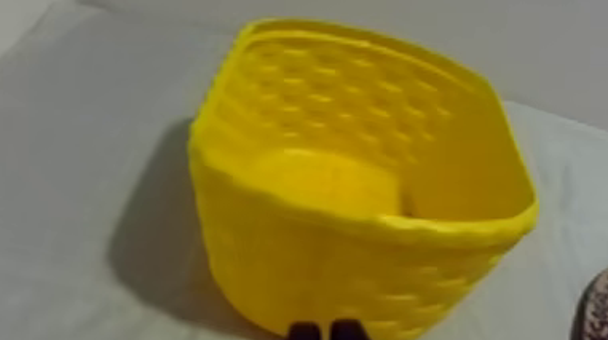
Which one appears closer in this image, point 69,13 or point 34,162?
point 34,162

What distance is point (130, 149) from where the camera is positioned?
19.11 inches

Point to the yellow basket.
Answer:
(300,254)

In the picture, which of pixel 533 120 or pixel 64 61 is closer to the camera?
pixel 64 61

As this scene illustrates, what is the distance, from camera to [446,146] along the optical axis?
0.48m

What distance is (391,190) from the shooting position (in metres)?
0.50

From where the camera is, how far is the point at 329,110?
504 millimetres

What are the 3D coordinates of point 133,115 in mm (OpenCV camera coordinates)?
(-149, -49, 525)

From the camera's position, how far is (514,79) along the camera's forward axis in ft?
2.27

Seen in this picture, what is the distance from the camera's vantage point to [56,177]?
0.44 metres

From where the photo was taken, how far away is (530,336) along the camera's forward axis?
0.40 metres

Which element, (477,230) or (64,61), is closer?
(477,230)

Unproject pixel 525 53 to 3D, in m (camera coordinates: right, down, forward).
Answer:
(0.254, -0.137, 0.672)

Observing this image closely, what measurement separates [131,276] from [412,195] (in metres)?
0.24

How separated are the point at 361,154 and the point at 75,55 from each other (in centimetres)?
31.2

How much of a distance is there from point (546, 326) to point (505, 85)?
1.187 feet

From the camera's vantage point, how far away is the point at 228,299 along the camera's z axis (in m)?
0.35

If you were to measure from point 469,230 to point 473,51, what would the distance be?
1.453ft
